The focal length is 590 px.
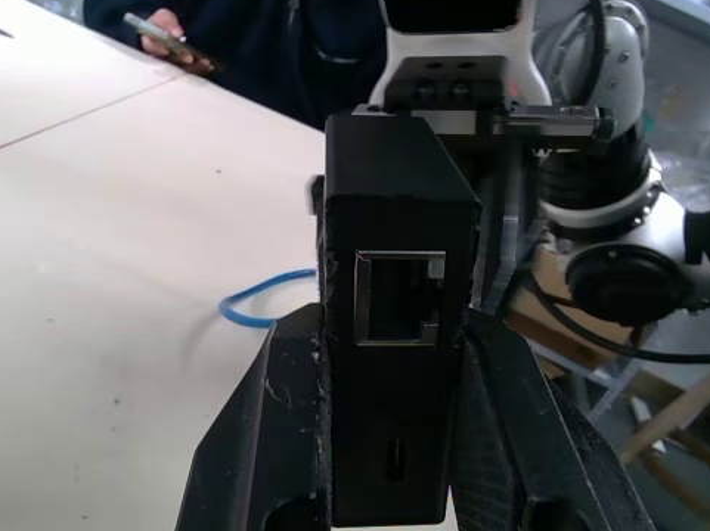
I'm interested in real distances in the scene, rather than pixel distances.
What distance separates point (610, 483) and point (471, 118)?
11.4 cm

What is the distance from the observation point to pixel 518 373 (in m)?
0.077

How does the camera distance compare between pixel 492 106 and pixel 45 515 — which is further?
pixel 45 515

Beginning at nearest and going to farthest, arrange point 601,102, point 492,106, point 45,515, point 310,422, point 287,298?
point 310,422 < point 492,106 < point 45,515 < point 601,102 < point 287,298

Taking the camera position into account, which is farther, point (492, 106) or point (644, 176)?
point (644, 176)

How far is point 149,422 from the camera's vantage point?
0.808 feet

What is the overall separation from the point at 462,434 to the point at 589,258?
10.16 inches

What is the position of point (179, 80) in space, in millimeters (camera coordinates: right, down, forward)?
(-215, -226, 704)

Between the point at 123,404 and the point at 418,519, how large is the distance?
0.191 meters

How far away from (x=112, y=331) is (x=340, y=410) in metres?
0.230

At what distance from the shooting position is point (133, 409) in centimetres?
24.8

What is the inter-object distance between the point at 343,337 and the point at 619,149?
24.2 centimetres

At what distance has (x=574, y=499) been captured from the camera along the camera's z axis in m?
0.060

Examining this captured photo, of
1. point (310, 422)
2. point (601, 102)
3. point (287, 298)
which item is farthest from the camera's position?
point (287, 298)

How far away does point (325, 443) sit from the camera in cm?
6.6

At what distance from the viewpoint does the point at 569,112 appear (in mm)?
159

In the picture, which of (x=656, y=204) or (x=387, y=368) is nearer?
(x=387, y=368)

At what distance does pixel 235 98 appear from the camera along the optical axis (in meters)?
0.752

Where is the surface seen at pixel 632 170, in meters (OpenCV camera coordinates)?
(0.134, -0.046, 0.288)

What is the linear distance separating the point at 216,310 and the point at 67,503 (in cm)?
14.7

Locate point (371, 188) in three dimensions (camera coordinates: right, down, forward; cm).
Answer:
(0.2, -1.1, 8.2)

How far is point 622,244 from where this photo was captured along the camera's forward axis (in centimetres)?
30.7

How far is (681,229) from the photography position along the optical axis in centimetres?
31.2
